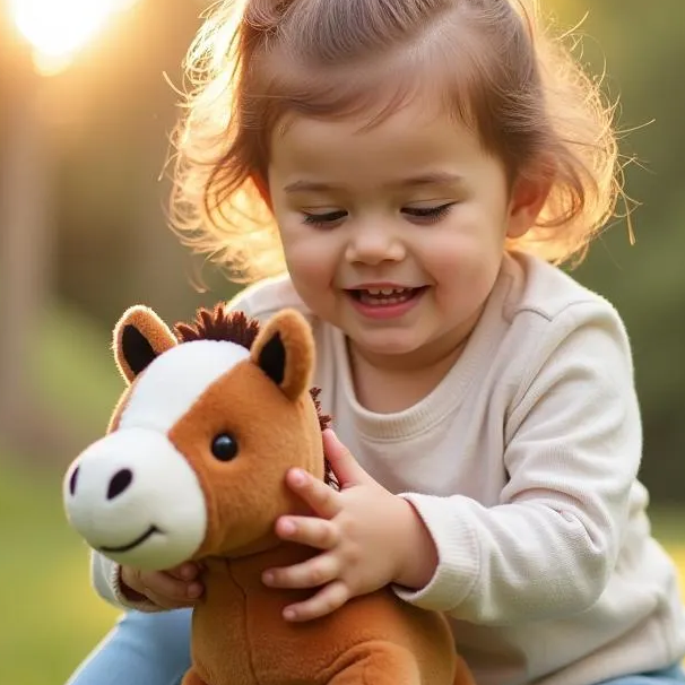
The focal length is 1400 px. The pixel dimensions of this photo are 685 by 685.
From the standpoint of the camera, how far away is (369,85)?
2.36m

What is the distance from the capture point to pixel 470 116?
2441 millimetres

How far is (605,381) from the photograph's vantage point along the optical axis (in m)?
2.43

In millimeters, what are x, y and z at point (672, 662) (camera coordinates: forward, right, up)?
(2583, 614, -597)

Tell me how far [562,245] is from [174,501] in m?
1.35

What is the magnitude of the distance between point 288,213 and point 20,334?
13.7 metres

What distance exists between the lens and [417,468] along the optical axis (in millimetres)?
2535

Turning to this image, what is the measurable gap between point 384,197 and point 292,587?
2.35ft

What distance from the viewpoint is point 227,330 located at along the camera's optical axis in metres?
2.12

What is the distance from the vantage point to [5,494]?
45.7 feet

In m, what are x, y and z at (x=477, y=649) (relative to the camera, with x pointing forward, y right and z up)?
(2.46, 0.24, -0.54)

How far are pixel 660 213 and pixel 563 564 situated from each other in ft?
82.6

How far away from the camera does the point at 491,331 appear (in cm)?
257

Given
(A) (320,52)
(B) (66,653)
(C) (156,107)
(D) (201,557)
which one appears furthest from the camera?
(C) (156,107)

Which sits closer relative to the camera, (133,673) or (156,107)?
(133,673)

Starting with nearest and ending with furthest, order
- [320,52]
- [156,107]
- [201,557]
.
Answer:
[201,557], [320,52], [156,107]

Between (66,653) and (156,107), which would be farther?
(156,107)

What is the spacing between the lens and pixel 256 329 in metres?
2.14

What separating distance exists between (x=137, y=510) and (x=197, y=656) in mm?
390

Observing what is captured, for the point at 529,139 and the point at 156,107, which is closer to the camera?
the point at 529,139

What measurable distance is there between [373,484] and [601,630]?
61cm

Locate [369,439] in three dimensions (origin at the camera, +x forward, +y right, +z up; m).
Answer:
(2.57, 0.05, -0.18)

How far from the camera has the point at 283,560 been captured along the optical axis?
6.76ft
